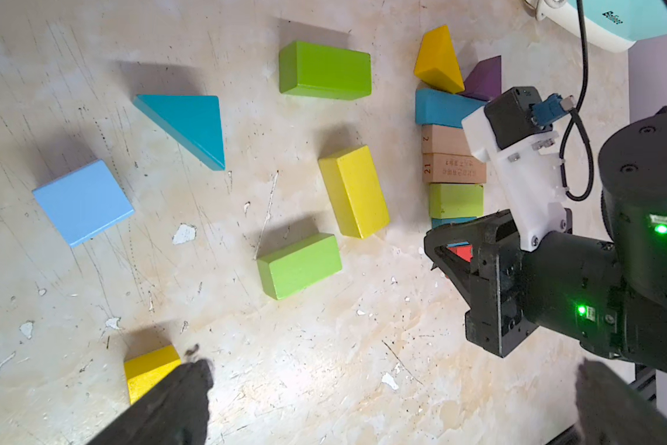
In Hebrew reading order, which of the light-blue block at (83, 202) or the yellow cube at (348, 170) would be read first?
Answer: The yellow cube
To grab the light-blue block at (83, 202) from the side while staying clear of the yellow cube at (348, 170), approach from its left or right side, camera's view?
Answer: Left
Would the test x < width / 2 evaluate to true for the light blue block at (441, 109)?
Answer: No
Applying a synthetic depth-of-field filter focused right near the lens, which would lose more detail, the light-blue block at (83, 202) or the yellow cube at (348, 170)?
Answer: The yellow cube
